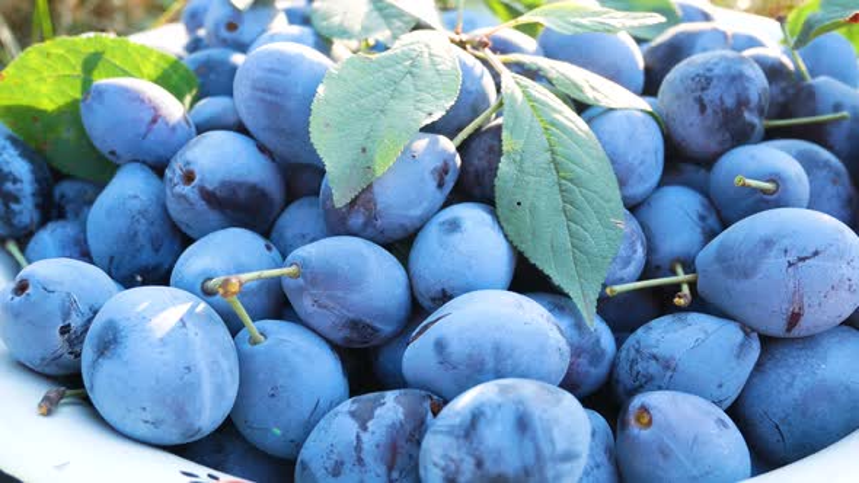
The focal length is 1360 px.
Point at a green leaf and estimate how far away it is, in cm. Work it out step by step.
Pixel: (556, 191)
Endpoints: (521, 77), (591, 319)
Size in the image = √((591 - 521)² + (319 - 77)²) = 252 px
Physical size ≈ 6.3 cm
Depth = focal length · physical size / size in the image = 1360 · 6.3 / 252 = 34.0 cm
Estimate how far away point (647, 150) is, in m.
0.364
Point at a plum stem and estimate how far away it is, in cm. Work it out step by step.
Pixel: (243, 278)
Endpoints: (203, 290), (300, 268)
Size in the image = √((300 - 203)² + (290 - 268)²) = 99 px
Physical size ≈ 2.3 cm
Depth = focal length · physical size / size in the image = 1360 · 2.3 / 99 = 31.6 cm
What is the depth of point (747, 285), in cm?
32.6
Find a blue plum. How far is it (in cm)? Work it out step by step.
Pixel: (485, 344)
Endpoints: (404, 355), (562, 333)
Size in the image = √((562 - 404)² + (355 - 333)²) = 160 px
Physical size ≈ 3.6 cm
Depth = focal length · physical size / size in the image = 1360 · 3.6 / 160 = 30.6 cm
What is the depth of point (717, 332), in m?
0.325
